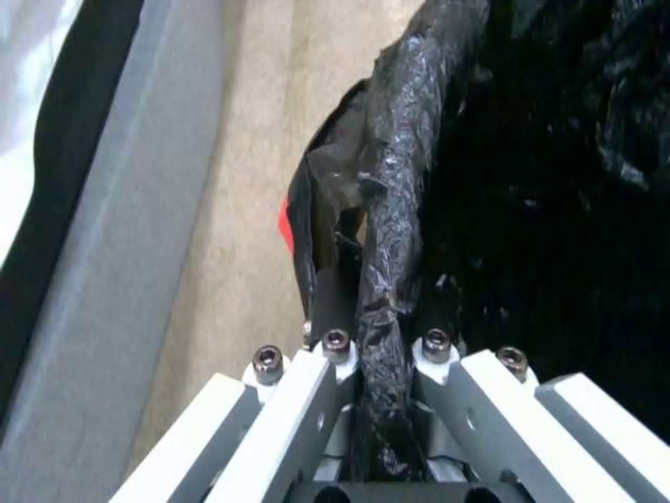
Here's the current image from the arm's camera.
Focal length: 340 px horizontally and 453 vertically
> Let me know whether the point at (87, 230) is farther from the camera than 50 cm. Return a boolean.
False
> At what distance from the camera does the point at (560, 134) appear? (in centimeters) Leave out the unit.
19.0
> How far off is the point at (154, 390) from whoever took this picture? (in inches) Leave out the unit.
19.1
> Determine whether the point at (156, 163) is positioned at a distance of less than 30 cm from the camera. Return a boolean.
False
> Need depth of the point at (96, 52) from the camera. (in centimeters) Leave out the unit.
37.6
